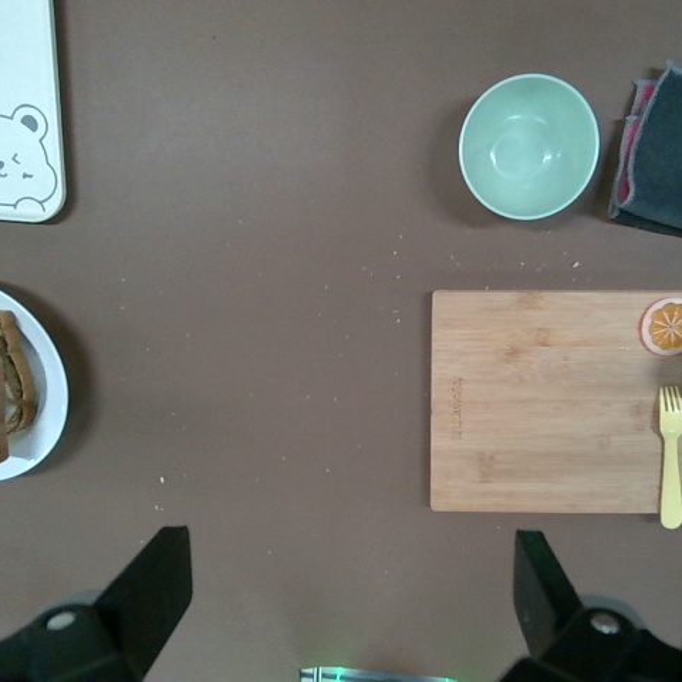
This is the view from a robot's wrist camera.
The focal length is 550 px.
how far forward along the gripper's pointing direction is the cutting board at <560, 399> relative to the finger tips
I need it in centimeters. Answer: 39.1 cm
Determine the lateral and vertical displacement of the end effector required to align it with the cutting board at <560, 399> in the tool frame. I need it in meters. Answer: 0.184 m to the right, then 0.044 m down
